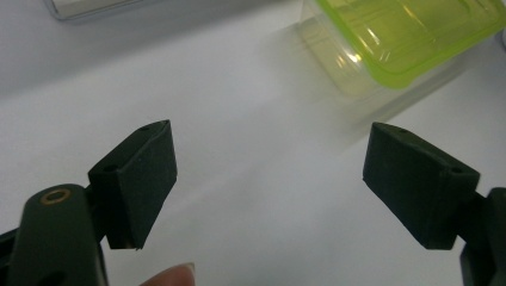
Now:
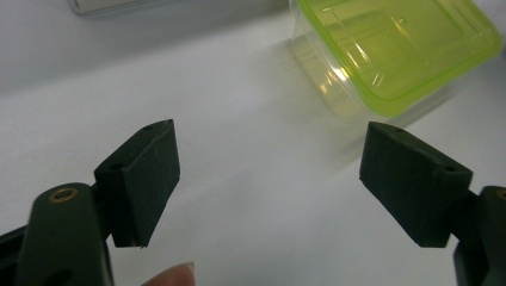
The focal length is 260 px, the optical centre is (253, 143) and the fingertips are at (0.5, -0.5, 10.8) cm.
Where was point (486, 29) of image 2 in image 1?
[492, 3]
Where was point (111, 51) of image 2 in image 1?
[96, 54]
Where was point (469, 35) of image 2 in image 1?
[475, 9]
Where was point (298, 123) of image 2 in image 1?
[306, 105]
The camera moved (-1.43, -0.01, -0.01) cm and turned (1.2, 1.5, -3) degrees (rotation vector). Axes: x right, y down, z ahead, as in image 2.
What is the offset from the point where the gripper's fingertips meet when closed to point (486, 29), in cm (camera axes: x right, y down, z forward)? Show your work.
Same point in image 1: (492, 3)
Lens distortion: small
Without the rotation = (492, 3) rotated by (-1.2, -1.5, 3) degrees = (484, 25)
Shift in y = 25 − 29 = -4 px, too small to triangulate
Depth by eye ≈ 20.5 cm
Right of the camera ≈ 18.5 cm
Down from the camera ≈ -9.1 cm
From the fingertips = (right, down, depth) − fingertips = (18.5, -9.1, 20.5) − (0.5, -0.5, 10.8) = (18.0, -8.6, 9.7) cm
Is that point where the fingertips would close? no
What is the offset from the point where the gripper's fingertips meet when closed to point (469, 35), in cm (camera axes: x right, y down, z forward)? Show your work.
Same point in image 1: (475, 9)
Lens distortion: small
Without the rotation = (475, 9) rotated by (-1.2, -1.5, 3) degrees = (468, 30)
Shift in y = 30 − 35 = -5 px, too small to triangulate
Depth by eye ≈ 20.7 cm
Right of the camera ≈ 17.4 cm
Down from the camera ≈ -8.7 cm
From the fingertips = (right, down, depth) − fingertips = (17.4, -8.7, 20.7) − (0.5, -0.5, 10.8) = (16.9, -8.2, 9.9) cm
Is that point where the fingertips would close? no
